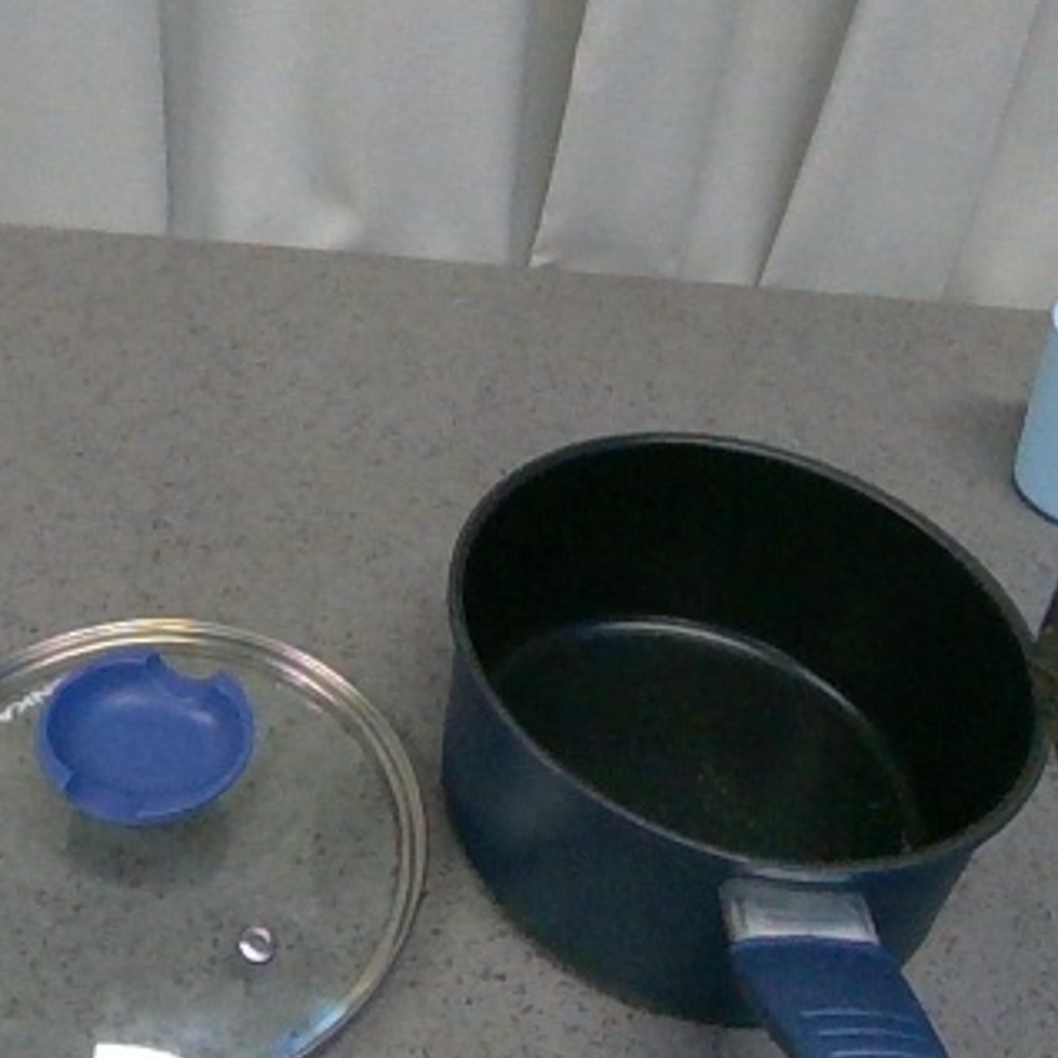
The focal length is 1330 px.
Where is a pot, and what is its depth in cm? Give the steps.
Position in the image: (743, 706)
Edge pixels: (685, 1017), (784, 453)
Apparent size = √((784 - 685)² + (1017 - 453)²) = 573 px
True size ≈ 17.7 cm
Depth = focal length · true size / apparent size = 1330 · 17.7 / 573 = 41.1 cm
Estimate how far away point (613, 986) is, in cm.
36.2
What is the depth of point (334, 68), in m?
0.667
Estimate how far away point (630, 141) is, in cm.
66.4
